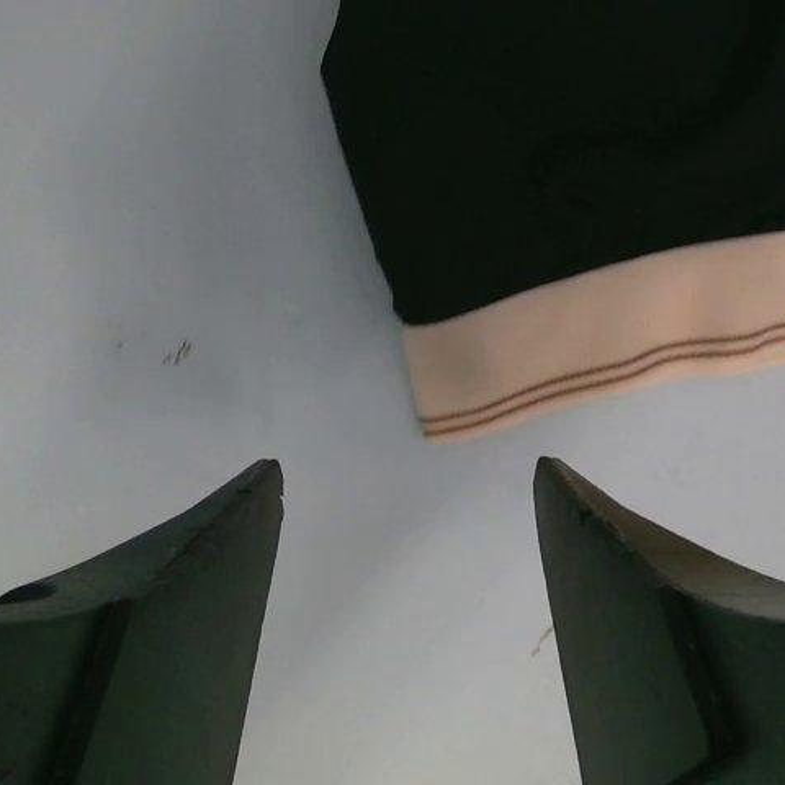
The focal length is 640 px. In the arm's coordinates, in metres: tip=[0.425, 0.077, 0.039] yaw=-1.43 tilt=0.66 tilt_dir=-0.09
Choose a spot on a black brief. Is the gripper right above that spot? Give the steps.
Black brief: pixel (573, 148)
Where the gripper would land: (391, 434)
Offset right in the image ≈ 0.044 m
Offset up in the image ≈ 0.073 m
Image right, in the arm's axes = (cos(yaw), sin(yaw)) = (cos(-1.43), sin(-1.43)) = (0.140, -0.990)
Image up, in the arm's axes = (-sin(yaw), cos(yaw)) = (0.990, 0.140)
Move = offset right * image right + offset up * image up = 0.044 * (0.140, -0.990) + 0.073 * (0.990, 0.140) = (0.078, -0.033) m
New position = tip + move = (0.425, 0.077) + (0.078, -0.033) = (0.503, 0.044) m
Distance to move = sqrt(0.078^2 + (-0.033)^2) = 0.085 m
Lined up (within 0.02 m)? 0.085 >= 0.02, so no
